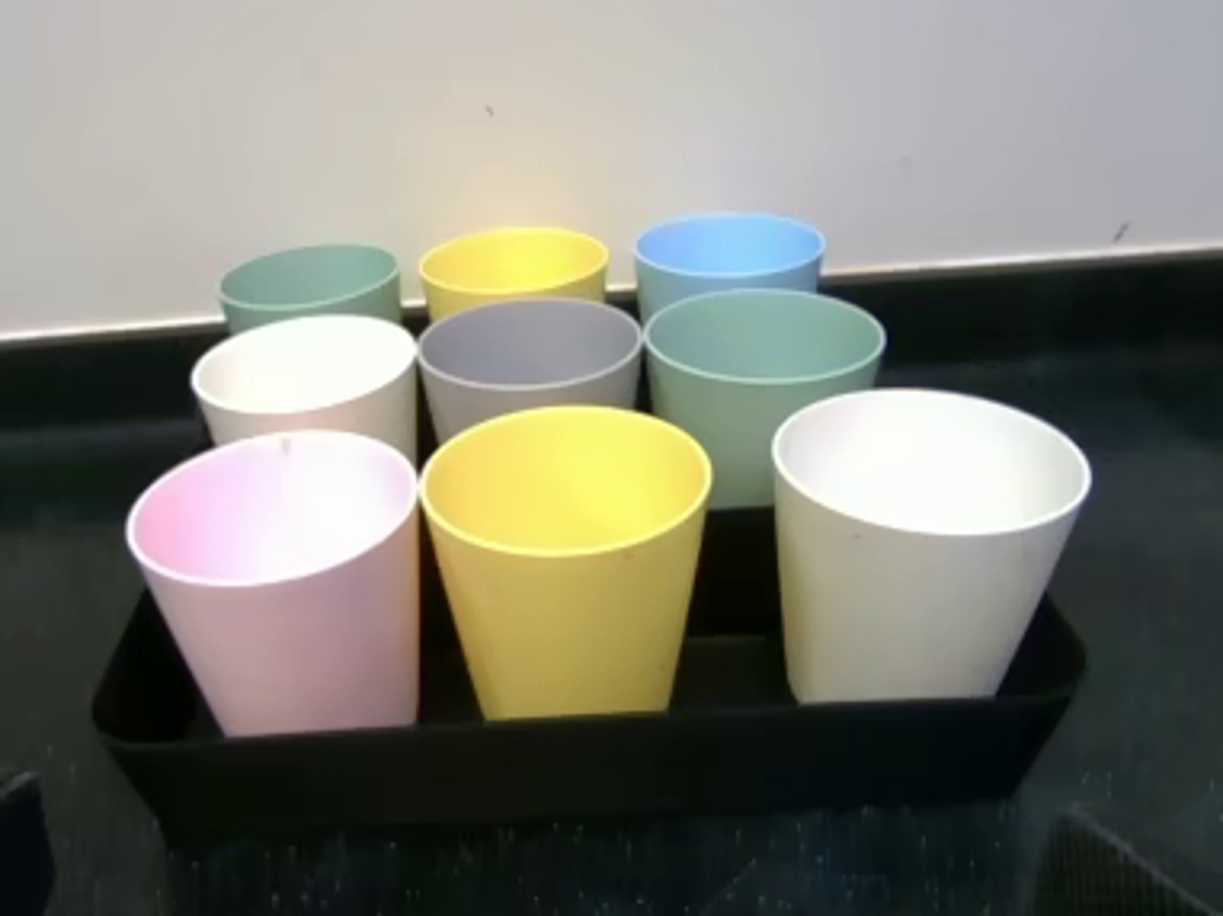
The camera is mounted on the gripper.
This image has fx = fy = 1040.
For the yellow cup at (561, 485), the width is 6.7 cm.
